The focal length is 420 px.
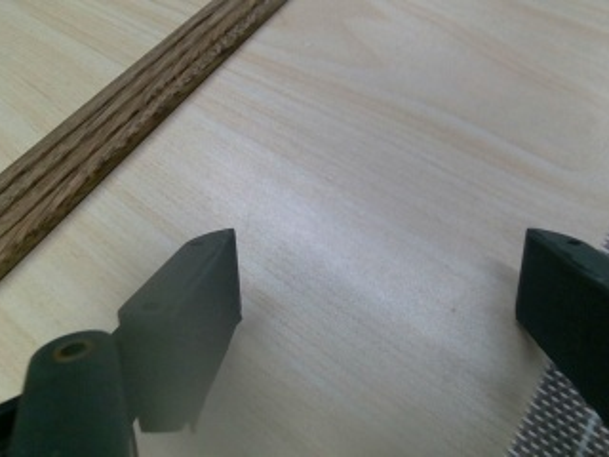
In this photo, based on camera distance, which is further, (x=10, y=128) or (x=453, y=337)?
(x=10, y=128)

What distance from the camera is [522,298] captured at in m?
0.094

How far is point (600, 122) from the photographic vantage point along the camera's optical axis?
11.9cm

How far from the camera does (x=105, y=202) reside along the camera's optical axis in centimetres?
13.3

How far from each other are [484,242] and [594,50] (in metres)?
0.084

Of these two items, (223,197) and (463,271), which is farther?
(223,197)

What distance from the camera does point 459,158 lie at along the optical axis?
12.1cm

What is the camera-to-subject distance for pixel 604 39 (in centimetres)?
13.2

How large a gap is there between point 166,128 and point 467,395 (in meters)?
0.121

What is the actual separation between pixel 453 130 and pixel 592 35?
0.065m

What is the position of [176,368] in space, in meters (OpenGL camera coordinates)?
(-0.020, -0.022, -0.066)

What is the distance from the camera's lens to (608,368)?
0.203ft

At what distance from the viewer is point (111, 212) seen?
0.131m

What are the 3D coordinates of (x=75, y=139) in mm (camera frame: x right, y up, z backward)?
(-73, 29, -140)

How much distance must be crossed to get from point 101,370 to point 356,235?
0.073 m

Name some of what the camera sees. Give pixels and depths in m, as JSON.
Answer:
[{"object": "chopsticks", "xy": [82, 143], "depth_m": 0.139}]

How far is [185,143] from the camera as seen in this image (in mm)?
138
